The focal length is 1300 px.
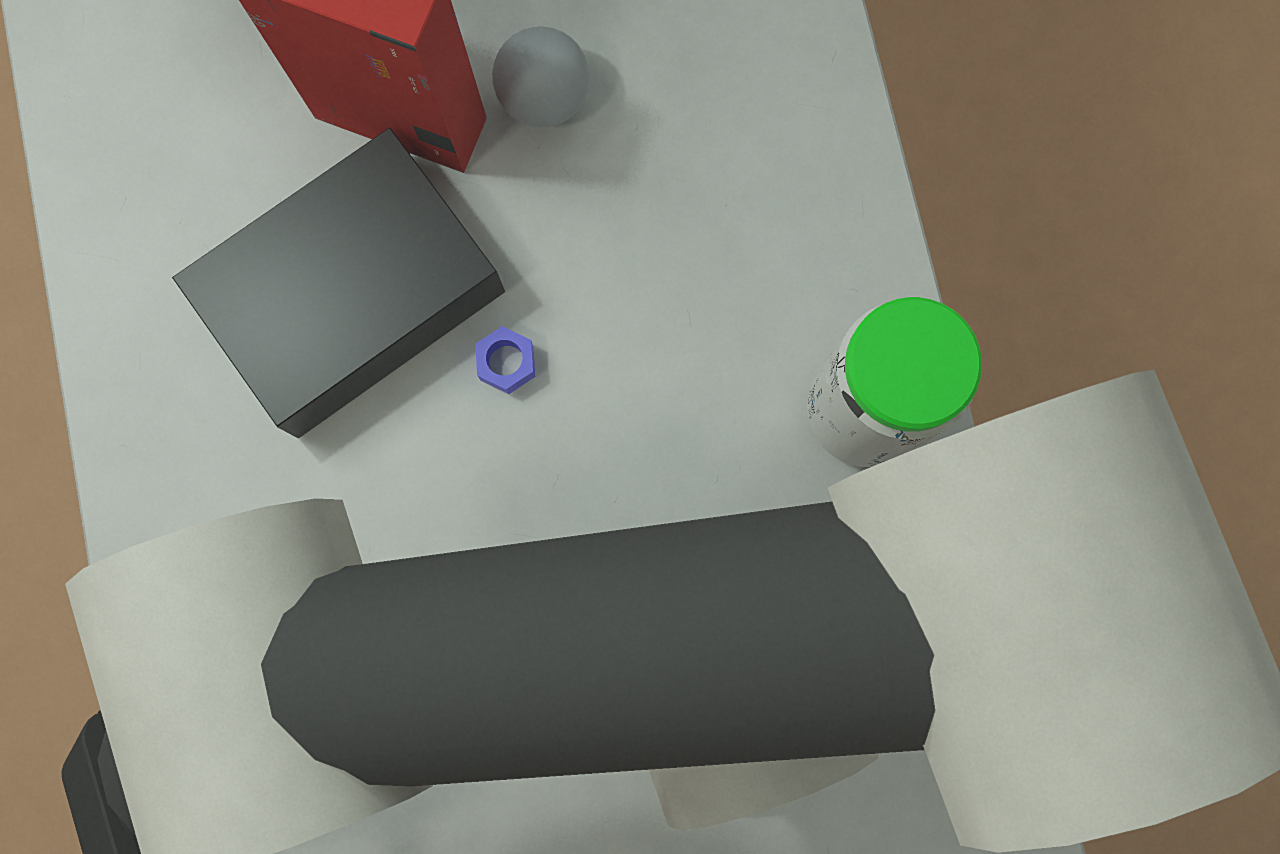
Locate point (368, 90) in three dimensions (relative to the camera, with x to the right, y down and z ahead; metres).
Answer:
(-0.145, -0.180, 0.696)

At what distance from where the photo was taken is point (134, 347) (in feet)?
2.512

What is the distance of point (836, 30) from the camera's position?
2.608ft

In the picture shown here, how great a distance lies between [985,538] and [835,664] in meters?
0.056

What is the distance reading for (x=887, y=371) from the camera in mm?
620

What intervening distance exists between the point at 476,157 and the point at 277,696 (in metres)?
0.438

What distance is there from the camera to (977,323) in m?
1.557

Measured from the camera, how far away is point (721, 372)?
764 millimetres

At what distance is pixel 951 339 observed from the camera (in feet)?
2.040

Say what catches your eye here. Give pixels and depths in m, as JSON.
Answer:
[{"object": "jar", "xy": [894, 381], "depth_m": 0.619}, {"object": "nut", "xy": [498, 342], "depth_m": 0.753}]

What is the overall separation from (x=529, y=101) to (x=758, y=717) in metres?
0.462

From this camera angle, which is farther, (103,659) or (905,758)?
(905,758)

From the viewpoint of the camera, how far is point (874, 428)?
635 mm

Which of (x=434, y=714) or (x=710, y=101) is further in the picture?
(x=710, y=101)

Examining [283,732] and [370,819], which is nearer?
[283,732]

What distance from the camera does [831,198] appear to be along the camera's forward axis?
77.9 centimetres

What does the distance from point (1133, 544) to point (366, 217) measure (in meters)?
0.504

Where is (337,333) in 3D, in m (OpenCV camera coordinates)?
(-0.167, -0.052, 0.719)
